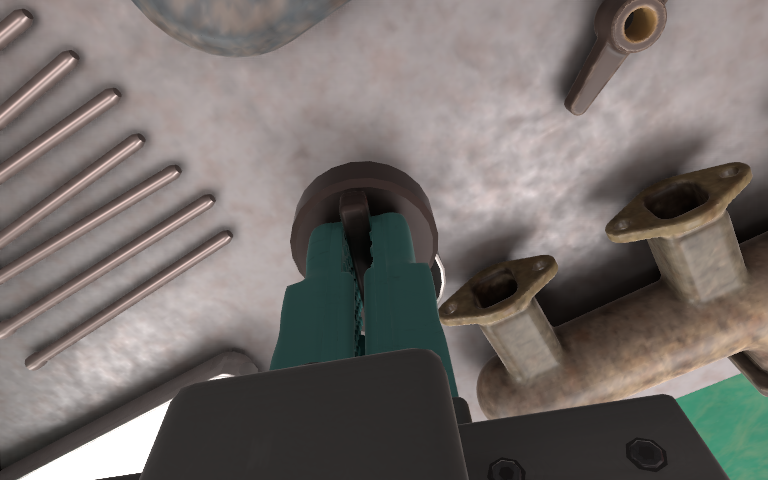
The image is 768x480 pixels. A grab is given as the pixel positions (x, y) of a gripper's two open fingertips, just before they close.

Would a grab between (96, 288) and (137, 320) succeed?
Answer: Yes

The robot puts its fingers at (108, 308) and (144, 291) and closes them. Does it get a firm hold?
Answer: No

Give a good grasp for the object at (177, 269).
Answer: [[108, 285], [143, 313]]

